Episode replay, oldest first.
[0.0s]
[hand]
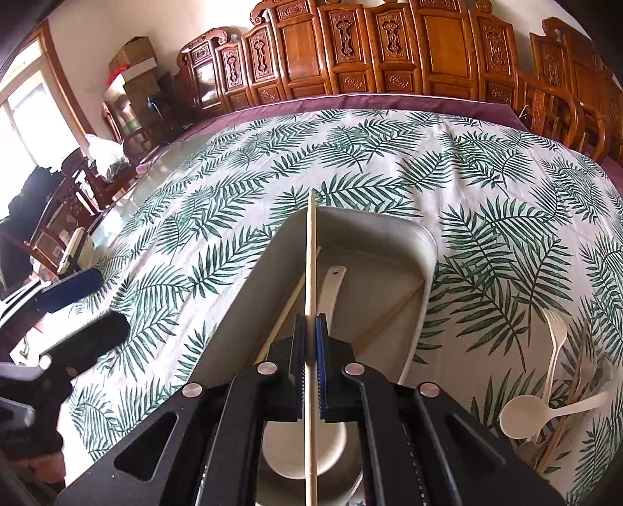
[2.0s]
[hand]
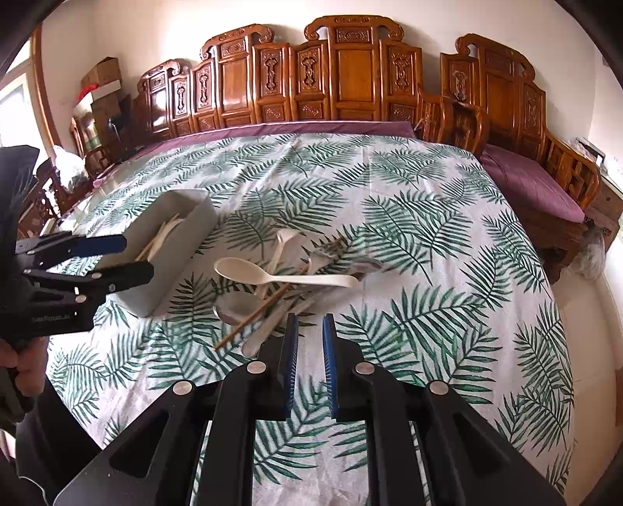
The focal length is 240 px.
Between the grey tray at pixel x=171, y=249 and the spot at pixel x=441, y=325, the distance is 328 mm.
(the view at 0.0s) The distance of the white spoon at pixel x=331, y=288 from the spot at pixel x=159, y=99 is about 1778 mm.
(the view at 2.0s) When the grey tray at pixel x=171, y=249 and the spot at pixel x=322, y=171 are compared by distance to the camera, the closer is the grey tray at pixel x=171, y=249.
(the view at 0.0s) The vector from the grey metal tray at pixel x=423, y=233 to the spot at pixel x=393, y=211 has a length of 96 mm.
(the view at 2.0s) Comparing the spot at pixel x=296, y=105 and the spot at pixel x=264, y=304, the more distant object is the spot at pixel x=296, y=105.
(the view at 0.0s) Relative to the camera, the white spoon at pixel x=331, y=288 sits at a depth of 196 mm.
